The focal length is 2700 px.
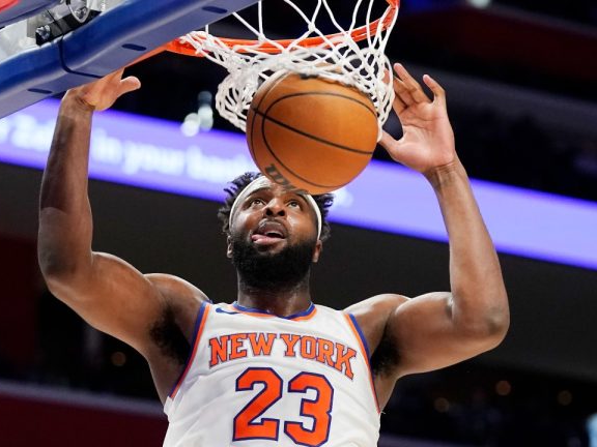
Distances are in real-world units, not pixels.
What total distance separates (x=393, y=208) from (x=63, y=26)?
16.8m

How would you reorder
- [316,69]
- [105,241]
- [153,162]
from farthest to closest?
[105,241]
[153,162]
[316,69]

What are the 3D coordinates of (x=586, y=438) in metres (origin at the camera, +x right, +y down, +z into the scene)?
(2.61, 1.95, 24.55)

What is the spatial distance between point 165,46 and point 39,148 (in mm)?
13661

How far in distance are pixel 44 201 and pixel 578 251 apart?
1771 centimetres

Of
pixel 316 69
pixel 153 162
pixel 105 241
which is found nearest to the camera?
pixel 316 69

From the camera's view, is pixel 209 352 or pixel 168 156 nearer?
pixel 209 352

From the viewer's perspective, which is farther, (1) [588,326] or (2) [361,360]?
(1) [588,326]

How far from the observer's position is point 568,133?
2998cm

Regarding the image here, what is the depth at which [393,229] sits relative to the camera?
76.2 ft

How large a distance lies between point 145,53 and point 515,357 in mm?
26906

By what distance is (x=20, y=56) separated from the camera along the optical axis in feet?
21.5

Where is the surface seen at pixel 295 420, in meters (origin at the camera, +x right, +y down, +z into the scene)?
(-0.01, 0.53, 7.30)

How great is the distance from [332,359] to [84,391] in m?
13.9

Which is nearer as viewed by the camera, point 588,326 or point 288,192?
point 288,192

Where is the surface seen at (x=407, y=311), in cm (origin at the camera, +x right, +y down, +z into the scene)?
(32, 26, 789)

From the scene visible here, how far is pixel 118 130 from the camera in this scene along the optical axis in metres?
21.5

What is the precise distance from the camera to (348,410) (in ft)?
24.5

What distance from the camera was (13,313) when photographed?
83.1 feet

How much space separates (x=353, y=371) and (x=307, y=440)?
42 cm

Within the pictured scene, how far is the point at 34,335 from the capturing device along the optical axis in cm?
2559

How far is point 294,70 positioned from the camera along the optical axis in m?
6.87

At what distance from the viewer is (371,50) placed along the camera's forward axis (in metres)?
7.06
